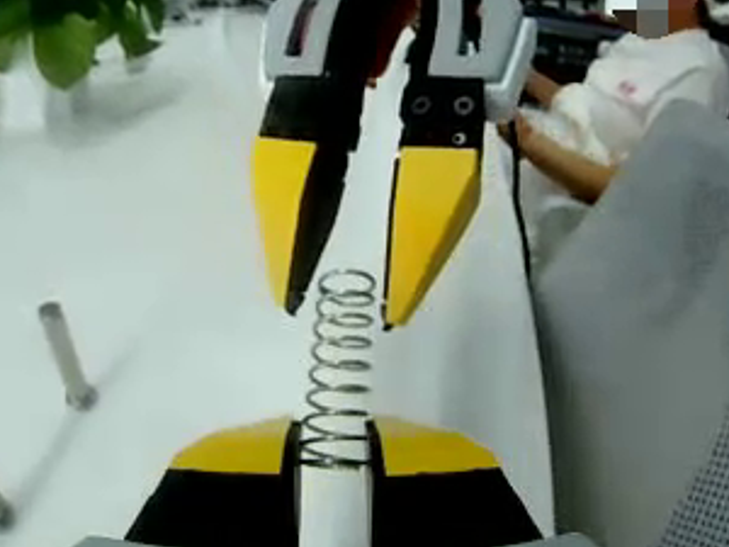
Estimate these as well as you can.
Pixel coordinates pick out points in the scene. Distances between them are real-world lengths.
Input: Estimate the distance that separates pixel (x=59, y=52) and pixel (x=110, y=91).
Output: ~10.1in
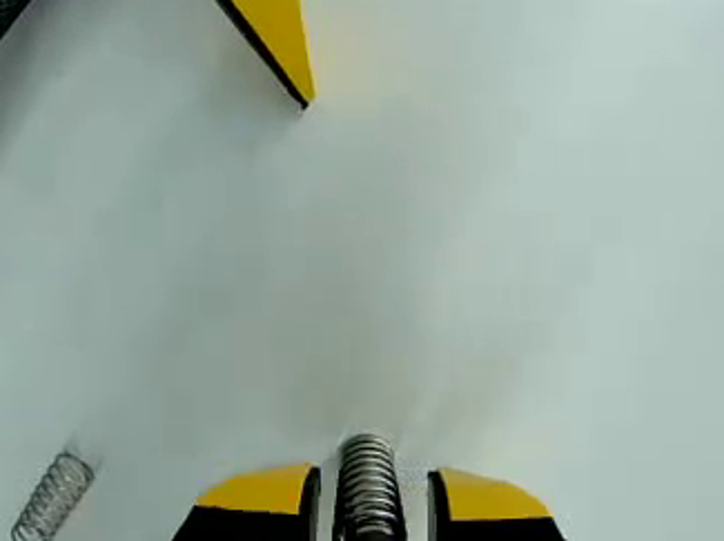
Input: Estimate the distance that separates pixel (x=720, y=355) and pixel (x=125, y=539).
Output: ~9.5in
